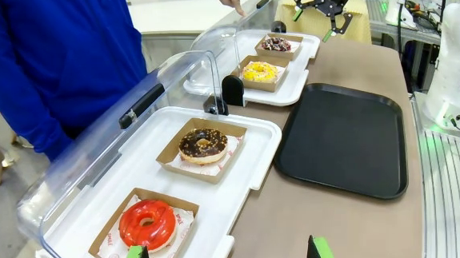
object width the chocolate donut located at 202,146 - 9 cm
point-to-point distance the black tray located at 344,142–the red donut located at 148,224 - 42 cm
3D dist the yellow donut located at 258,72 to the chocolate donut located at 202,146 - 31 cm
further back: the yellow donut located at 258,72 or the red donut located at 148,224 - the yellow donut
